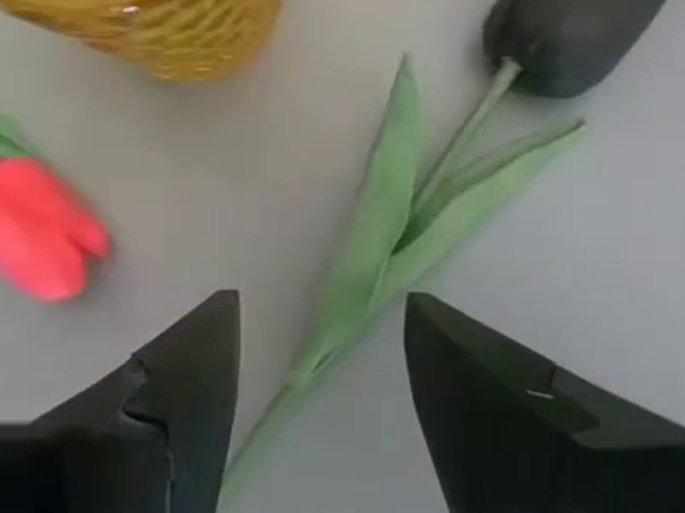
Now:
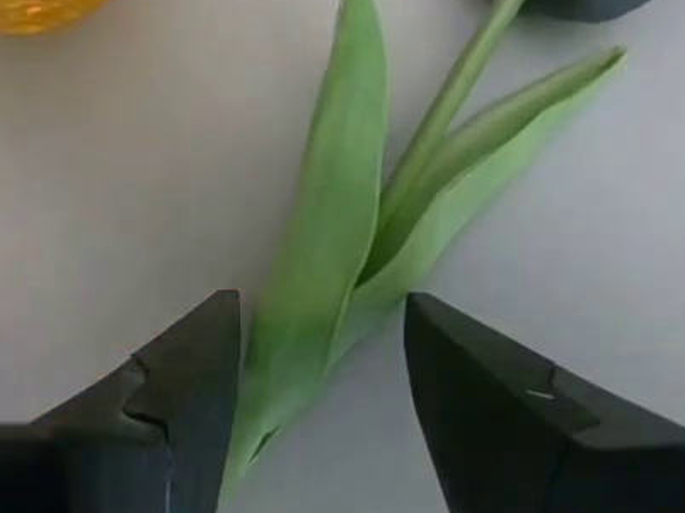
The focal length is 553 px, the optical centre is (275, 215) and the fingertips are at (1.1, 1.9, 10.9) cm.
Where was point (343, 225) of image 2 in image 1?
[386, 217]
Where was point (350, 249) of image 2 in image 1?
[389, 233]
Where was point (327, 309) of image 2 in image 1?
[371, 269]
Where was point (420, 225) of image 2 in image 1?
[433, 225]
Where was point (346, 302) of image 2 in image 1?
[384, 267]
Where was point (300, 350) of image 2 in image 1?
[349, 298]
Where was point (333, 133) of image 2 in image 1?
[383, 160]
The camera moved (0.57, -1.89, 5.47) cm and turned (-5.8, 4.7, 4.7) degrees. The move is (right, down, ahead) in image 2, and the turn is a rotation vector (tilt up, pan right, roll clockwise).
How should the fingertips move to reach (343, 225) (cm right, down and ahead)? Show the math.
Match in image 1: (386, 217)
Lens distortion: small
With the camera's turn undone = (386, 217) rotated by (5.8, -4.7, -4.7) degrees = (337, 154)
Parallax in y = 154 - 225 = -71 px
Pixels from centre = 154 - 215 = -61 px
Depth = (focal length × move down - pixels from centre × move ahead) / parallax = (553 × (-1.89) - (-61) × 5.47) / (-71) = (-1045.17 - (-333.67)) / (-71) = -711.5 / (-71) = 10.0 cm
Right of the camera = (x - centre x) × depth / focal length = (343 - 275) × 10.0 / 553 = 1.2 cm
Down from the camera = (y - centre y) × depth / focal length = (225 - 215) × 10.0 / 553 = 0.2 cm
Offset = (right, down, depth) - fingertips = (1.2, 0.2, 10.0) - (1.1, 1.9, 10.9) = (0.1, -1.7, -0.9) cm
Between the fingers? no
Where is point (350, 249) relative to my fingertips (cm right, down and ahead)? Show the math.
Match in image 1: (389, 233)
Lens distortion: small
With the camera's turn undone = (389, 233) rotated by (5.8, -4.7, -4.7) degrees = (341, 170)
Parallax in y = 170 - 249 = -79 px
Pixels from centre = 170 - 215 = -45 px
Depth = (focal length × move down - pixels from centre × move ahead) / parallax = (553 × (-1.89) - (-45) × 5.47) / (-79) = (-1045.17 - (-246.15)) / (-79) = -799.02 / (-79) = 10.1 cm
Right of the camera = (x - centre x) × depth / focal length = (350 - 275) × 10.1 / 553 = 1.4 cm
Down from the camera = (y - centre y) × depth / focal length = (249 - 215) × 10.1 / 553 = 0.6 cm
Offset = (right, down, depth) - fingertips = (1.4, 0.6, 10.1) - (1.1, 1.9, 10.9) = (0.3, -1.3, -0.8) cm
Between the fingers? maybe
